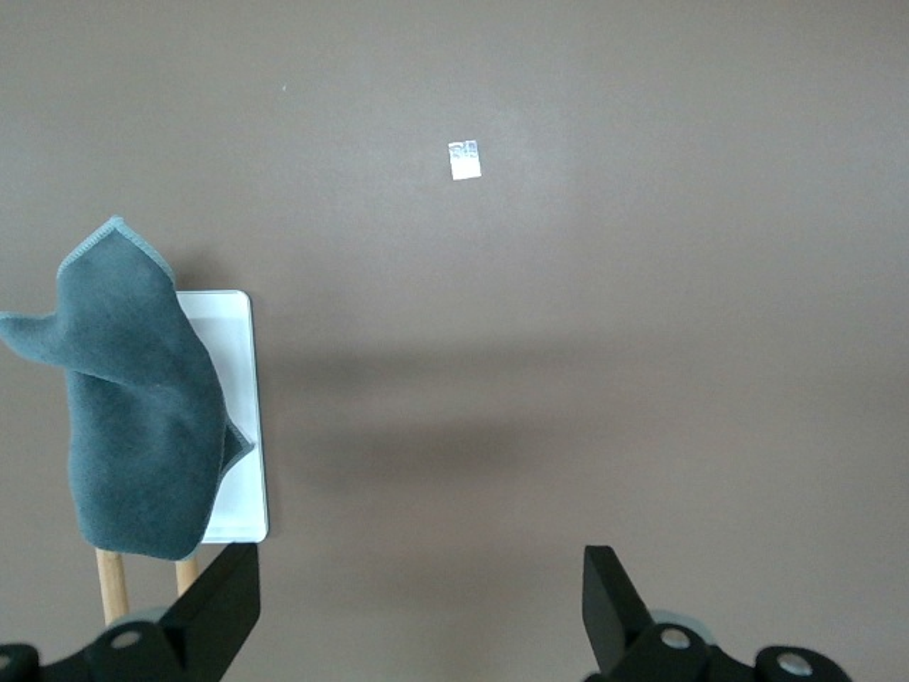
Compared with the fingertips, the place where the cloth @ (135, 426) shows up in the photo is higher.
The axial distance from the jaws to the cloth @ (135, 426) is 7.2 in.
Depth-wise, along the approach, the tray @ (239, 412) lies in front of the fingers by 13.2 in.
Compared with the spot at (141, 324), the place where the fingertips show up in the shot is lower.
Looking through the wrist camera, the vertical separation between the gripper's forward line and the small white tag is 7.6 in up.
